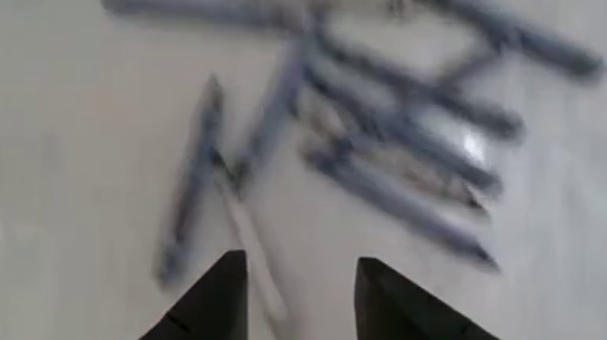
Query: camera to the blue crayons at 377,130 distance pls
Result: 8.1 inches
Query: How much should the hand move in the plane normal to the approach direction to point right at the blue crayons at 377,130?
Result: right by 1.5 inches; up by 0.3 inches
